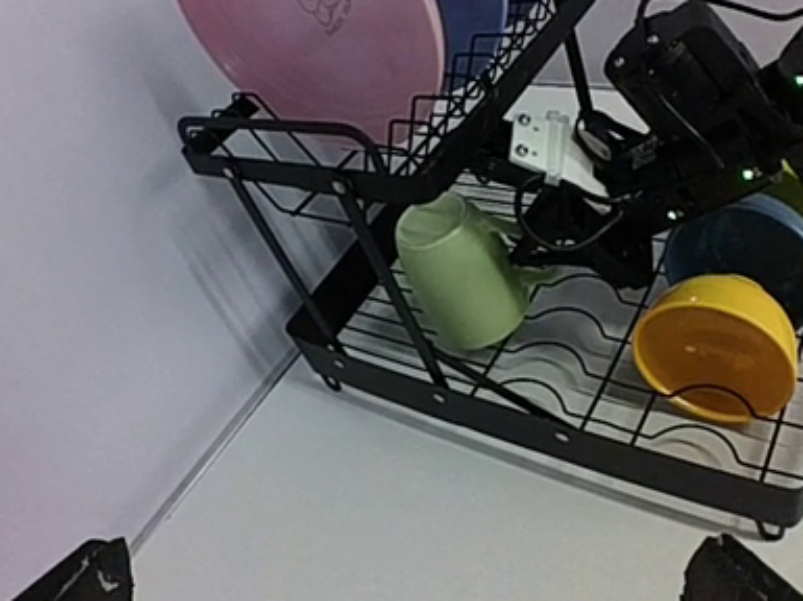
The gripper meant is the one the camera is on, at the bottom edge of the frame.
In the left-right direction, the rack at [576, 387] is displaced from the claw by twelve centimetres right.
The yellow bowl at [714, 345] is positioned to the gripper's right.
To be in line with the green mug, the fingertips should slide four centimetres right.
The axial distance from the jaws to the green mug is thirty-eight centimetres.
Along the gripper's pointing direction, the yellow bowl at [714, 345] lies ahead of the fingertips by twenty-eight centimetres.
